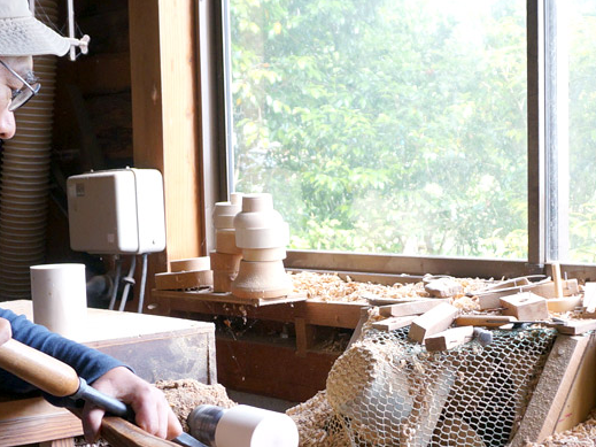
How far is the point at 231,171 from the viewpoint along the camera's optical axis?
369 cm

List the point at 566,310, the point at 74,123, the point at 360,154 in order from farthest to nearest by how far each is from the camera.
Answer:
the point at 74,123 > the point at 360,154 > the point at 566,310

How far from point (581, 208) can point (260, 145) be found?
137 cm

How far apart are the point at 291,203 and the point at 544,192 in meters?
1.12

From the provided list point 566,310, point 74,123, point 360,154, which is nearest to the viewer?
point 566,310

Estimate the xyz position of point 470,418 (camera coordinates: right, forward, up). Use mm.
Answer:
(417, 2251, -474)

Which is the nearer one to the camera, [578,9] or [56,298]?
[56,298]

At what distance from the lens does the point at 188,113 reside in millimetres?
3649

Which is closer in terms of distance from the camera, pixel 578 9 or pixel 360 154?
pixel 578 9

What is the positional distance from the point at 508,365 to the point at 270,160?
5.26 ft

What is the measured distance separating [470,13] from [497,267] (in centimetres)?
79

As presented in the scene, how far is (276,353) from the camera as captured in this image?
10.4ft

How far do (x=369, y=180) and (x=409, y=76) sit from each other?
0.40m

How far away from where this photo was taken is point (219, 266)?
305cm

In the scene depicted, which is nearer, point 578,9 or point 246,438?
point 246,438

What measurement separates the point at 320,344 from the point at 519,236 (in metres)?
0.72

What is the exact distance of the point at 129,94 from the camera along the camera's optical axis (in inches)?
156

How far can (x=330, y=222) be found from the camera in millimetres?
3388

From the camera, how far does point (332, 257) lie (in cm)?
334

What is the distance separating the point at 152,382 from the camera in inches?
79.4

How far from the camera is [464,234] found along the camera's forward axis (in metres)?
2.98

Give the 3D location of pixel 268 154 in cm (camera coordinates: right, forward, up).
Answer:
(-12, 359, 26)

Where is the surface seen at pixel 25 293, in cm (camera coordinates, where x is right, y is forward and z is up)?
(-120, 408, -31)
